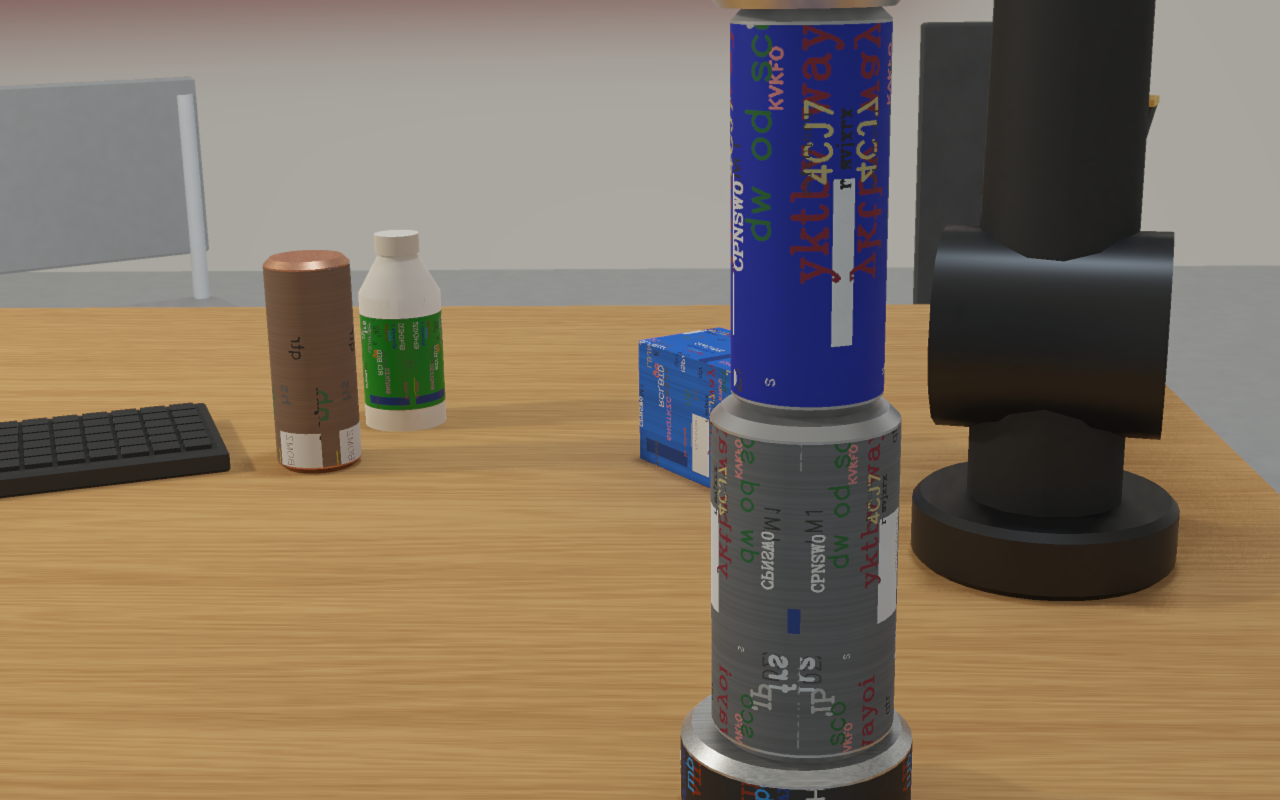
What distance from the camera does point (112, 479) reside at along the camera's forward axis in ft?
3.286

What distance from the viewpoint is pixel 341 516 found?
37.02 inches

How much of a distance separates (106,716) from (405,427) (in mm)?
438

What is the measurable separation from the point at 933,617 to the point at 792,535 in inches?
10.33

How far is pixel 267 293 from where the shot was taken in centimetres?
99.9

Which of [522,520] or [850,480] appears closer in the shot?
[850,480]

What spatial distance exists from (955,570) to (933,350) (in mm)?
113

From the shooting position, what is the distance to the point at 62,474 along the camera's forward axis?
3.248ft

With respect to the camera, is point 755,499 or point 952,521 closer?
point 755,499

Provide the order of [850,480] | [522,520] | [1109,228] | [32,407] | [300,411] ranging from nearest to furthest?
[850,480], [1109,228], [522,520], [300,411], [32,407]

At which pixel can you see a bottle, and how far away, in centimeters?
(401, 338), 109.4 centimeters

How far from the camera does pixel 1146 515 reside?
2.674 ft

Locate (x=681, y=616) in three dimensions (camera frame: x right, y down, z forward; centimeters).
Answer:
(2.0, 10.5, 78.8)

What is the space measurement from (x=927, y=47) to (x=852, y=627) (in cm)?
191.7

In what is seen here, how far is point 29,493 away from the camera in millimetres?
986

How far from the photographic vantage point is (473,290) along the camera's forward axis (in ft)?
17.574

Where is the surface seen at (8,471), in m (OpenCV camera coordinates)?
(-0.383, 0.043, 0.988)

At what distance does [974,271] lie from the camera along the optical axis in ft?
2.617
